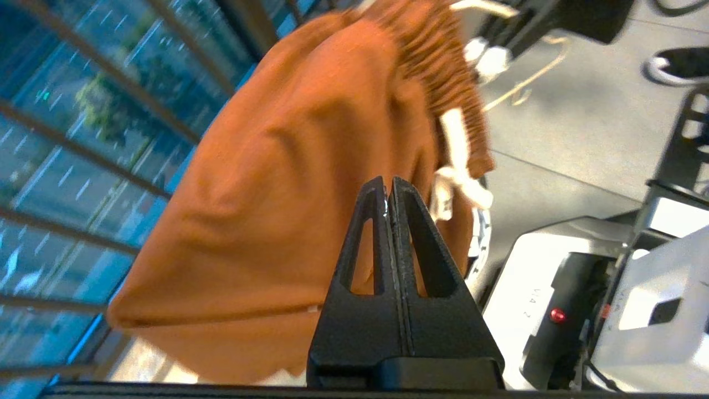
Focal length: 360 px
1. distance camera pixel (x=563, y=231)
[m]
0.697 m from the camera.
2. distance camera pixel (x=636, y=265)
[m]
0.485 m from the camera.
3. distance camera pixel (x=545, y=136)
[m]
1.115 m from the camera.
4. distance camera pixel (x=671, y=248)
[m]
0.408 m from the camera.
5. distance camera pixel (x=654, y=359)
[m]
0.346 m from the camera.
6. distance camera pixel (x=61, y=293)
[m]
0.683 m from the camera.
